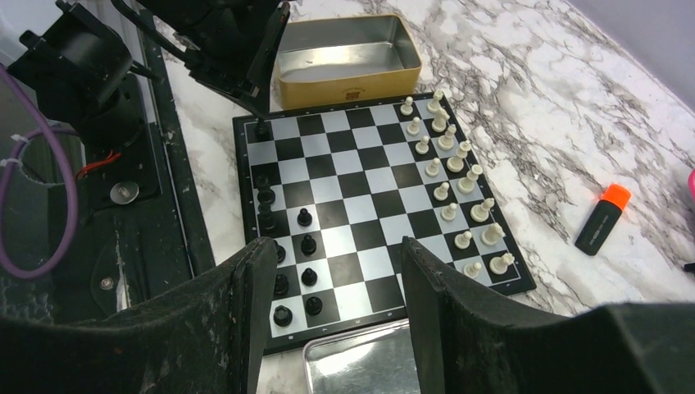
[request] In this picture, how far from the camera is the spot at column 633, row 137?
[reply] Approximately 49.8 centimetres.
[request] how far is it the spot at column 53, row 309 to the silver tray at column 361, row 366
[reply] Roughly 29.4 centimetres in a straight line.
[request] depth of the spot at column 53, row 309
[reply] Depth: 33.1 centimetres.
[request] How far back is the spot at column 411, row 121 relative to the silver tray at column 361, row 366, as seen by the camera?
[reply] Estimated 13.1 centimetres.
[request] Find the distance between the spot at column 514, row 98 and the camera.
[reply] Close to 51.7 centimetres.
